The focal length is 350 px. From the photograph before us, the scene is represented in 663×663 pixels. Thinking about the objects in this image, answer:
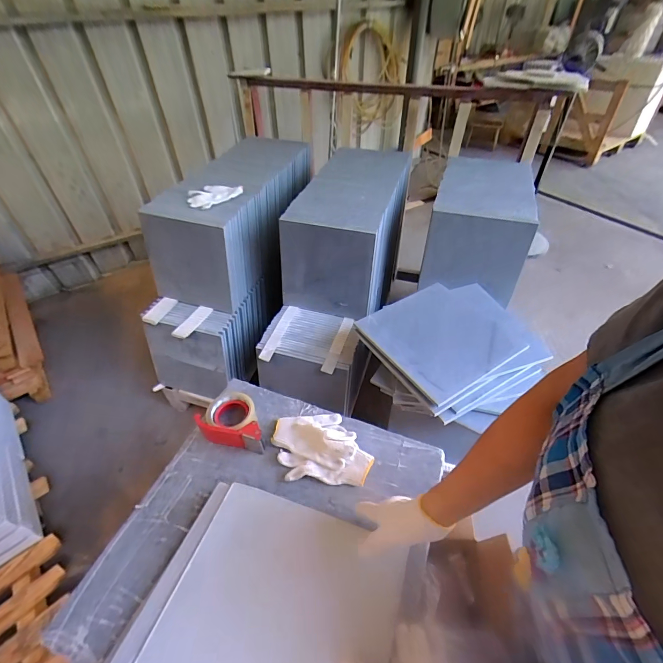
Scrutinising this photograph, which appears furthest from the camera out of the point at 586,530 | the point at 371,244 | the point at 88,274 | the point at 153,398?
the point at 88,274

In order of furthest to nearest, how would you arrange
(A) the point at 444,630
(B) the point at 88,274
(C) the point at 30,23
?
1. (B) the point at 88,274
2. (C) the point at 30,23
3. (A) the point at 444,630

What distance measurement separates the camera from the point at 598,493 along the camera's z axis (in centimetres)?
20.8

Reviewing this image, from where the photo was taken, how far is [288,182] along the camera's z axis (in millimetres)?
1684

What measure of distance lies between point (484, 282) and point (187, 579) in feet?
3.646

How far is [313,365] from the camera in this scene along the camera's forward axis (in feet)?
3.603

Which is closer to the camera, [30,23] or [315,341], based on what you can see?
[315,341]

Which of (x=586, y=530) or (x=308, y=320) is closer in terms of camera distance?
(x=586, y=530)

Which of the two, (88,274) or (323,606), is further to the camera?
(88,274)

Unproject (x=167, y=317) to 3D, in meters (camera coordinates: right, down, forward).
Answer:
(-0.578, -0.048, 1.241)

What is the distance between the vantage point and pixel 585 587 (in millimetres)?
190

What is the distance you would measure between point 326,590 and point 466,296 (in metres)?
0.794

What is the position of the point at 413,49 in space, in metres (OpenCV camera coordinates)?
(0.476, -1.642, 2.046)

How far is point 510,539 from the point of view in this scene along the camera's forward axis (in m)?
0.656

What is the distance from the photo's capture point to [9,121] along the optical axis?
1.694m

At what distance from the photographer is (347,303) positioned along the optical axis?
3.917ft

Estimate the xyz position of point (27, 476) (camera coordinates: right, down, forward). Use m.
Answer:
(-1.022, 0.485, 1.181)

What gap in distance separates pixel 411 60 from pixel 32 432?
2.544m

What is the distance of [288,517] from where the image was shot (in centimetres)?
56.3

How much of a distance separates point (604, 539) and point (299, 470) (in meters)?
0.541

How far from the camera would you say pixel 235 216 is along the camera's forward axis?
117.1cm

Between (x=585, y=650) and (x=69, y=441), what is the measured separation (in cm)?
173.8

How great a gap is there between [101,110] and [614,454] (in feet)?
8.171
